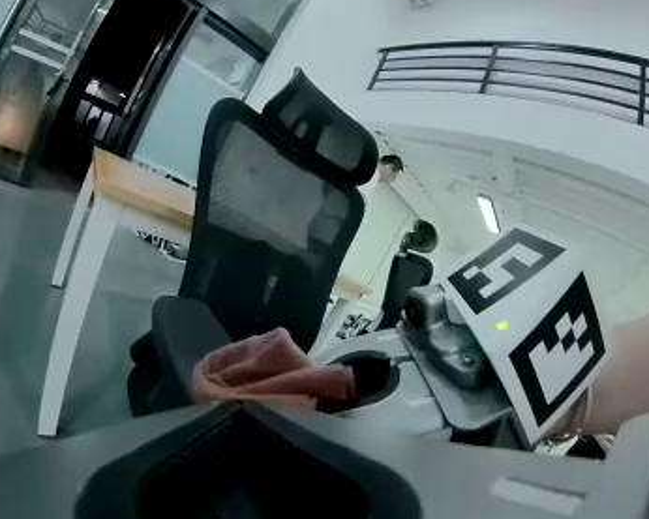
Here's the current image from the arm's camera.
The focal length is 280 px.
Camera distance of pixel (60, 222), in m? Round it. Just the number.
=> 1.6
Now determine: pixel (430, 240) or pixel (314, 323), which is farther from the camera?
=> pixel (430, 240)
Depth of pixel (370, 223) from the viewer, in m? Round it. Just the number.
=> 4.7
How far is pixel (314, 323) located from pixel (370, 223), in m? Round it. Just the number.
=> 4.1
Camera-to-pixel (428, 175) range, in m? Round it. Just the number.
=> 4.5
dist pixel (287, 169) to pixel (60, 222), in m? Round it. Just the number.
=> 2.2
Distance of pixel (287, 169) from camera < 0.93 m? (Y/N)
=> Y.
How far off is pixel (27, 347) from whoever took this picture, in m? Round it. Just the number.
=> 0.6
